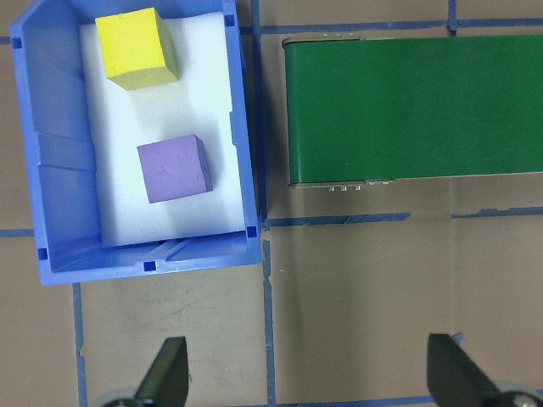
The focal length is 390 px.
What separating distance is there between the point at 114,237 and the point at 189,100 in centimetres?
18.9

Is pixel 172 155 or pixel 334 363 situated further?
pixel 334 363

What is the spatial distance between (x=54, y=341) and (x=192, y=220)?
0.25 metres

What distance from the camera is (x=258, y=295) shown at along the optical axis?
1.664 feet

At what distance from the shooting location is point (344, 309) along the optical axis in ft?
1.67

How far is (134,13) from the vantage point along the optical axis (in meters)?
0.40

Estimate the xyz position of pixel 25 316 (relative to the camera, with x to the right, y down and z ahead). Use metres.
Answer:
(-0.325, 0.147, 0.509)

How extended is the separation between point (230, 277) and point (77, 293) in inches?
7.83

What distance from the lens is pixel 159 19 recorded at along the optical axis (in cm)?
41.6

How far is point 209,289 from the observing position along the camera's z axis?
1.663 feet

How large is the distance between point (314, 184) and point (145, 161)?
0.595 feet

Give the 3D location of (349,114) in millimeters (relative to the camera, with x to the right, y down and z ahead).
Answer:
(81, -96, 424)

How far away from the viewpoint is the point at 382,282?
506 mm

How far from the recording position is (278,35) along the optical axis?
1.609 feet

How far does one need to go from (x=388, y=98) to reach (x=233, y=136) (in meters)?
0.18

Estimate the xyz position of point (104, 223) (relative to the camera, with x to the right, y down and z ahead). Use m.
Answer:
(-0.205, 0.024, 0.473)

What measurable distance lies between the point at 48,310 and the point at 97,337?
0.237 ft

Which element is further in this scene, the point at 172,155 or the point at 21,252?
the point at 21,252

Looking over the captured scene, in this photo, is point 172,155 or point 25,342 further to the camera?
point 25,342

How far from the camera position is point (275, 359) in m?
0.51

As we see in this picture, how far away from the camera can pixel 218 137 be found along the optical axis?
46.6cm
